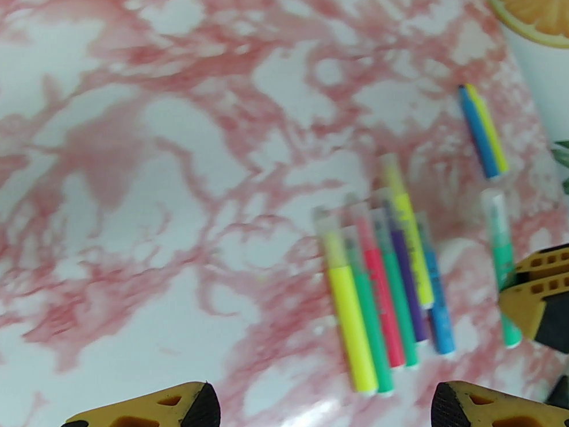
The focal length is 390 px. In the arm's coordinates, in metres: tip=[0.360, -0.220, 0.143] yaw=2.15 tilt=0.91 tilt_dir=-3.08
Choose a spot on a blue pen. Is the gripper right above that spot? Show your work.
Blue pen: pixel (439, 316)
Spot straight below the gripper: (173, 349)
Error right in the picture ~ 0.216 m
Error up in the picture ~ 0.019 m
Picture right, in the arm's axes = (cos(yaw), sin(yaw)) = (cos(2.15), sin(2.15)) = (-0.547, 0.837)
Picture up, in the arm's axes = (-sin(yaw), cos(yaw)) = (-0.837, -0.547)
Move = error right * picture right + error up * picture up = 0.216 * (-0.547, 0.837) + 0.019 * (-0.837, -0.547) = (-0.134, 0.170) m
New position = tip + move = (0.360, -0.220) + (-0.134, 0.170) = (0.226, -0.050) m
Distance to move = sqrt((-0.134)**2 + 0.170**2) = 0.216 m
Lined up (within 0.02 m)? 0.216 >= 0.02, so no
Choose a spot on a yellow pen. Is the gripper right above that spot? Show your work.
Yellow pen: pixel (391, 167)
Spot straight below the gripper: (173, 349)
Error right in the picture ~ 0.165 m
Error up in the picture ~ 0.142 m
Picture right, in the arm's axes = (cos(yaw), sin(yaw)) = (cos(2.15), sin(2.15)) = (-0.547, 0.837)
Picture up, in the arm's axes = (-sin(yaw), cos(yaw)) = (-0.837, -0.547)
Move = error right * picture right + error up * picture up = 0.165 * (-0.547, 0.837) + 0.142 * (-0.837, -0.547) = (-0.209, 0.060) m
New position = tip + move = (0.360, -0.220) + (-0.209, 0.060) = (0.151, -0.160) m
Distance to move = sqrt((-0.209)**2 + 0.060**2) = 0.217 m
Lined up (within 0.02 m)? 0.217 >= 0.02, so no
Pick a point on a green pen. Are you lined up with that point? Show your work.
Green pen: pixel (365, 292)
Spot straight below the gripper: (173, 349)
Error right in the picture ~ 0.130 m
Error up in the picture ~ 0.039 m
Picture right, in the arm's axes = (cos(yaw), sin(yaw)) = (cos(2.15), sin(2.15)) = (-0.547, 0.837)
Picture up, in the arm's axes = (-sin(yaw), cos(yaw)) = (-0.837, -0.547)
Move = error right * picture right + error up * picture up = 0.130 * (-0.547, 0.837) + 0.039 * (-0.837, -0.547) = (-0.104, 0.087) m
New position = tip + move = (0.360, -0.220) + (-0.104, 0.087) = (0.256, -0.133) m
Distance to move = sqrt((-0.104)**2 + 0.087**2) = 0.136 m
Lined up (within 0.02 m)? 0.136 >= 0.02, so no
